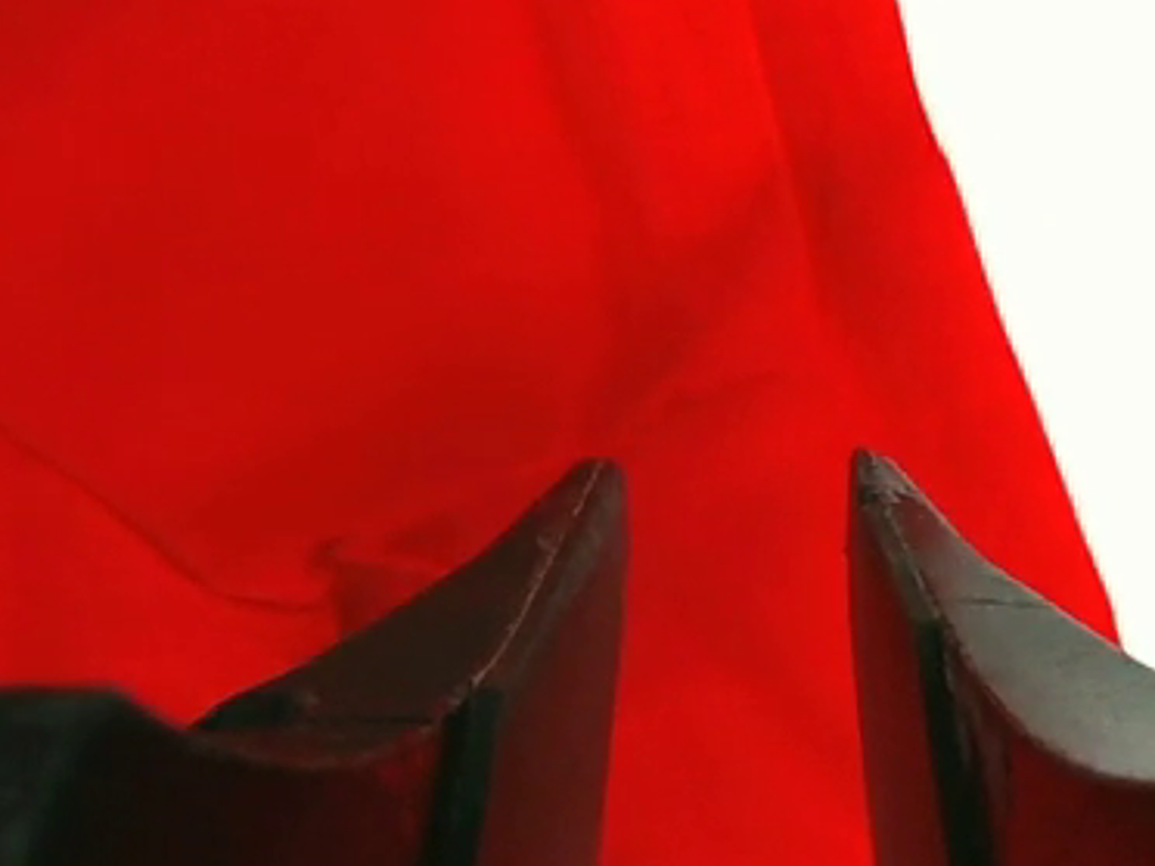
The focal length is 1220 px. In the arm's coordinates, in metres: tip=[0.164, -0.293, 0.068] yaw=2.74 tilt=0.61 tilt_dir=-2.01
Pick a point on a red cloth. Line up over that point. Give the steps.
Red cloth: at (312, 66)
Where the gripper would land: (728, 372)
Gap right in the picture: about -0.060 m
Gap up in the picture: about 0.050 m
Picture right, in the arm's axes = (cos(yaw), sin(yaw)) = (cos(2.74), sin(2.74)) = (-0.920, 0.391)
Picture up, in the arm's axes = (-sin(yaw), cos(yaw)) = (-0.391, -0.920)
Move = gap right * picture right + gap up * picture up = -0.060 * (-0.920, 0.391) + 0.050 * (-0.391, -0.920) = (0.036, -0.069) m
New position = tip + move = (0.164, -0.293) + (0.036, -0.069) = (0.200, -0.362) m
Length of the move = sqrt(0.036^2 + (-0.069)^2) = 0.078 m
Lined up before the move (within 0.02 m)? 0.078 >= 0.02, so no
